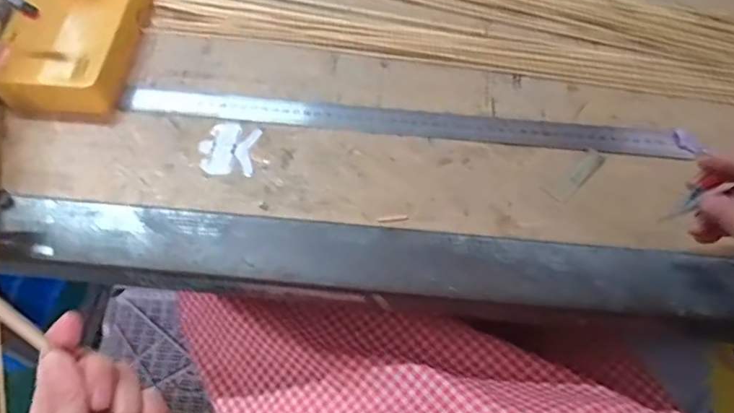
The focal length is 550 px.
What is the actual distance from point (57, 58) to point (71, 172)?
0.345ft

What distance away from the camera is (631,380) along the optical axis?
0.517m

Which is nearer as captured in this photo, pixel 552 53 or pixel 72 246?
pixel 72 246

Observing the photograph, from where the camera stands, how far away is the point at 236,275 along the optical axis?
1.426ft

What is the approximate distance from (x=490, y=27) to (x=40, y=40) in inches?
17.06

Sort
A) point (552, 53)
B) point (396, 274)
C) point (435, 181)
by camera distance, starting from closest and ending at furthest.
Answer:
1. point (396, 274)
2. point (435, 181)
3. point (552, 53)

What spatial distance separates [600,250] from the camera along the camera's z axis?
449 millimetres

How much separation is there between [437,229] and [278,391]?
0.742 feet

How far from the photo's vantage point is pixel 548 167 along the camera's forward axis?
0.488m

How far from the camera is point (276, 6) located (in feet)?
1.894

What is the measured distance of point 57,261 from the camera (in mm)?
437

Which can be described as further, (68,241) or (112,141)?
(112,141)

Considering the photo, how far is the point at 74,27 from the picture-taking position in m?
0.506

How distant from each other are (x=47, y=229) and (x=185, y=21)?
252mm

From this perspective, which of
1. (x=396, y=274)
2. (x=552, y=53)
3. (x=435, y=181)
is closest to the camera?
(x=396, y=274)

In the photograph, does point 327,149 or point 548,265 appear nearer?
point 548,265

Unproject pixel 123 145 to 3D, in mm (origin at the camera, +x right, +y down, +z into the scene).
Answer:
(-219, -55, 494)

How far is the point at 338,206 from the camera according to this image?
0.470 meters

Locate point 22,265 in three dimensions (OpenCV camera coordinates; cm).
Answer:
(-27.8, 4.7, 44.1)

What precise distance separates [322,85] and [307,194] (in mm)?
120

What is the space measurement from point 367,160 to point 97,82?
0.252 meters

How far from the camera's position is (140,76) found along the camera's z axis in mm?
533

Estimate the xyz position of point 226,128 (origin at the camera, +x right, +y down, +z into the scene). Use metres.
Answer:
(-0.129, -0.072, 0.503)
